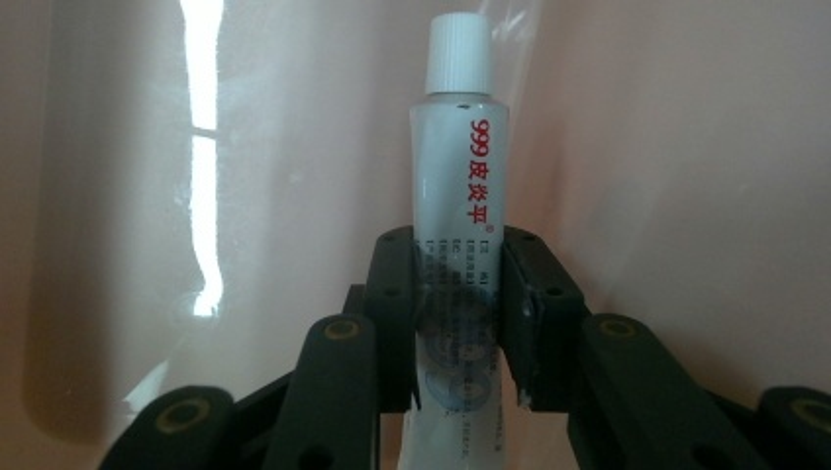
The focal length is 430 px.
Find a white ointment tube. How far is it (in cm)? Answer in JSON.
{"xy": [455, 224], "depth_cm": 9.1}
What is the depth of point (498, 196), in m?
0.092
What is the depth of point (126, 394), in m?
0.144
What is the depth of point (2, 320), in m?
0.128
